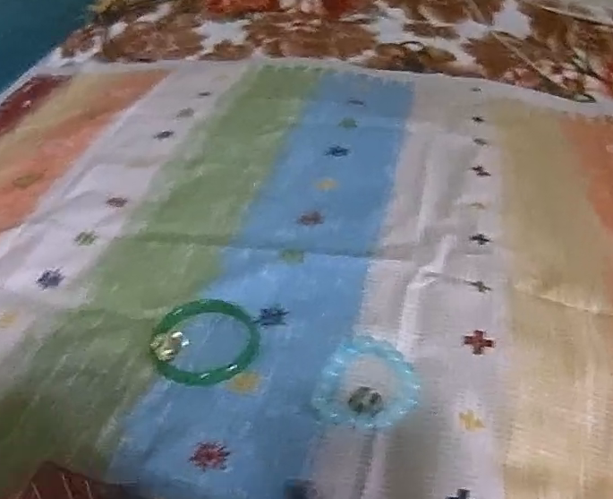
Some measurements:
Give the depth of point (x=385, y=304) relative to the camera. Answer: 373 millimeters
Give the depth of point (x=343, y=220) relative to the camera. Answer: 452 millimeters
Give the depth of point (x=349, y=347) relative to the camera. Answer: 345 millimeters
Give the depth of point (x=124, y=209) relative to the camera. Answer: 482 millimeters
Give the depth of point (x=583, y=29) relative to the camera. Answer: 768 millimeters
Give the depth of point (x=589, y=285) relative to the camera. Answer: 387 millimeters
